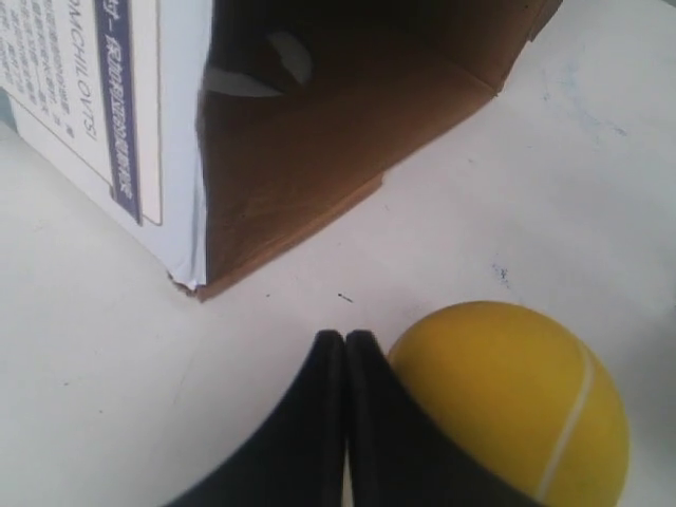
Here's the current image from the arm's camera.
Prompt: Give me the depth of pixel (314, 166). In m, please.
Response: Maybe 0.21 metres.

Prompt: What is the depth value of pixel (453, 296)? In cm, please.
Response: That's 19 centimetres.

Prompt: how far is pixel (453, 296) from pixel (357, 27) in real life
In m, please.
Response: Close to 0.19 metres.

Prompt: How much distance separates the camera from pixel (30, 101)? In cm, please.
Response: Depth: 15 centimetres.

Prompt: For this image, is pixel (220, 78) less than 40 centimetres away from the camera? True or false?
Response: true

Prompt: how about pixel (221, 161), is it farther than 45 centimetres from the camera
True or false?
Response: false

